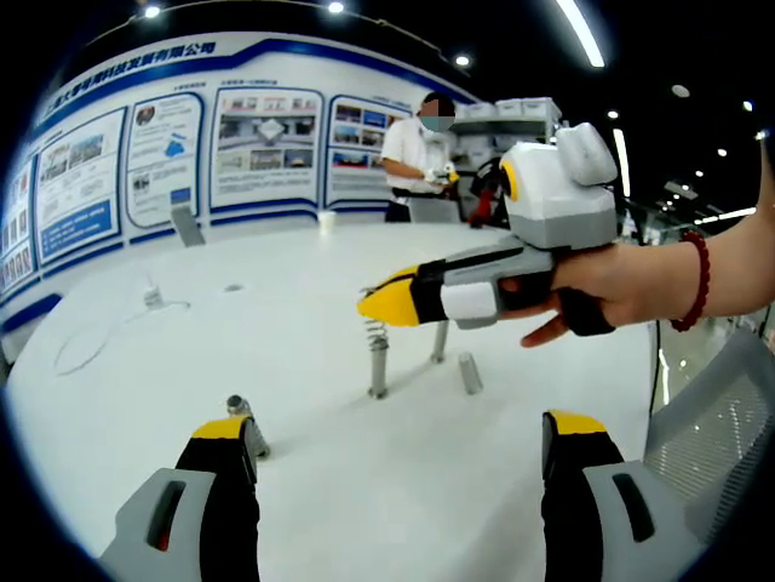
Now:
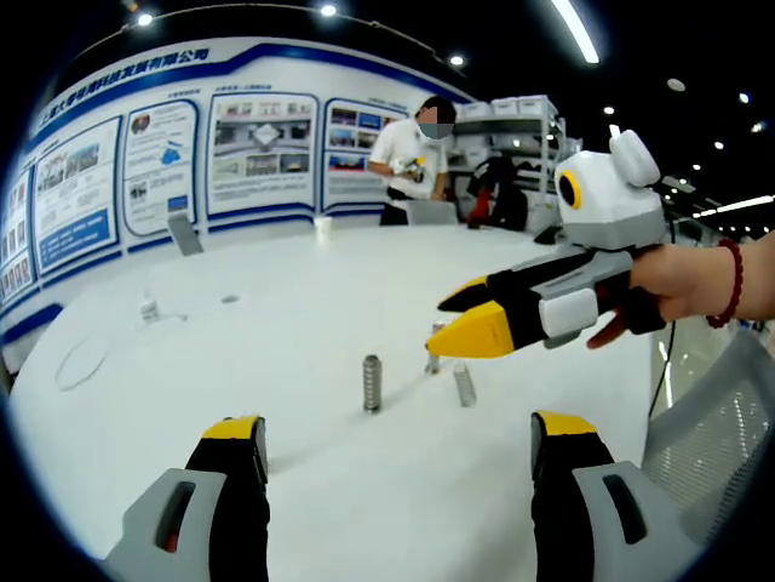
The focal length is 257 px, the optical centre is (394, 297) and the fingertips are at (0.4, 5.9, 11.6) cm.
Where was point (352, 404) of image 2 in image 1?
[356, 390]
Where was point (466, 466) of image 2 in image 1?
[472, 454]
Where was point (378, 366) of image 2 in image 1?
[384, 350]
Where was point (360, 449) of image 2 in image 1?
[364, 434]
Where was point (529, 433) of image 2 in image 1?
[540, 431]
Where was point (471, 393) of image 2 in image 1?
[478, 382]
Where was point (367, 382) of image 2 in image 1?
[374, 367]
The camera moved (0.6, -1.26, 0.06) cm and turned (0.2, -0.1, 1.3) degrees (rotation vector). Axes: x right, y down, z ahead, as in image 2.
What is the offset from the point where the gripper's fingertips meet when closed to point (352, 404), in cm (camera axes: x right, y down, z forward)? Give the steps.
Same point in image 1: (356, 390)
Lens distortion: too large to triangulate
Depth ≈ 22.3 cm
Right of the camera ≈ -3.8 cm
Down from the camera ≈ 10.0 cm
From the fingertips = (right, down, depth) - fingertips = (-3.8, 10.0, 22.3) - (0.4, 5.9, 11.6) = (-4.2, 4.1, 10.7) cm
Between the fingers? no
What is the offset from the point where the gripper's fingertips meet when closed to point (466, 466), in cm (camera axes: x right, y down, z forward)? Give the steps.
Same point in image 1: (472, 454)
Lens distortion: too large to triangulate
Depth ≈ 16.1 cm
Right of the camera ≈ 5.6 cm
Down from the camera ≈ 13.0 cm
From the fingertips = (right, down, depth) - fingertips = (5.6, 13.0, 16.1) - (0.4, 5.9, 11.6) = (5.2, 7.1, 4.5) cm
Between the fingers? no
